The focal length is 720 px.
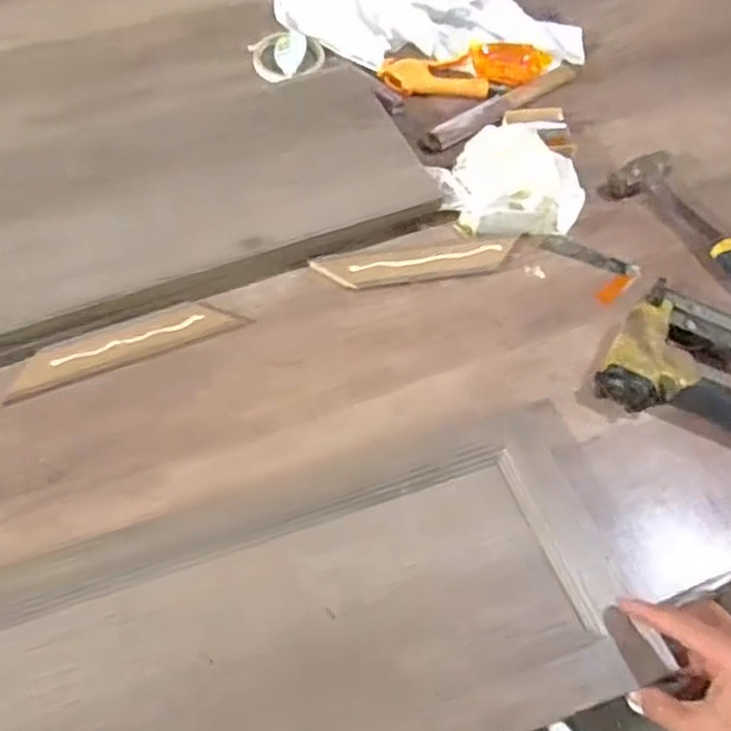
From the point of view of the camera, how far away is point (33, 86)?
0.85 meters

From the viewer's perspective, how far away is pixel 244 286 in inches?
28.67

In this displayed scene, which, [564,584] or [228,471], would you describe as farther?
[228,471]

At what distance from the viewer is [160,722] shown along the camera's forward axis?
1.681 feet

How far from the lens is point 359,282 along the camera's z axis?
2.380 feet

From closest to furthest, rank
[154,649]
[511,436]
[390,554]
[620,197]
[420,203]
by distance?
[154,649] < [390,554] < [511,436] < [420,203] < [620,197]

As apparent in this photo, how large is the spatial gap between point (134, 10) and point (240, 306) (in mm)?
503

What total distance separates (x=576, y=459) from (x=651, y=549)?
9.1cm

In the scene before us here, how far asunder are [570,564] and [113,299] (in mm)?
464

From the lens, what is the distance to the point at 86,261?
66.7 cm

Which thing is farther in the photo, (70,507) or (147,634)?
(70,507)

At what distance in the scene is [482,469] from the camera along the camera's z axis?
640mm

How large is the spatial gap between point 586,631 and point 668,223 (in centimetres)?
46.0

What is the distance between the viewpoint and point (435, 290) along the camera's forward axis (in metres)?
0.73

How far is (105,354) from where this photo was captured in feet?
2.19

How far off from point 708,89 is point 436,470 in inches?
24.23

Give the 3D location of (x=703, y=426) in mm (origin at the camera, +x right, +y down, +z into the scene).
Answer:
(303, 54, 677)

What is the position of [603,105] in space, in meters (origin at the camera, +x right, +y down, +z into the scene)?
(0.289, -0.318, 0.888)

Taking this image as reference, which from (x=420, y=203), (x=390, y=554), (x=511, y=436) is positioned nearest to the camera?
(x=390, y=554)

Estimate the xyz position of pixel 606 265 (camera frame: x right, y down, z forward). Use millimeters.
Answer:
(254, -107, 780)

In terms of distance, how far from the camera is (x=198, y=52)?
2.964 feet

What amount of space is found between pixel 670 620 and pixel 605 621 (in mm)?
52
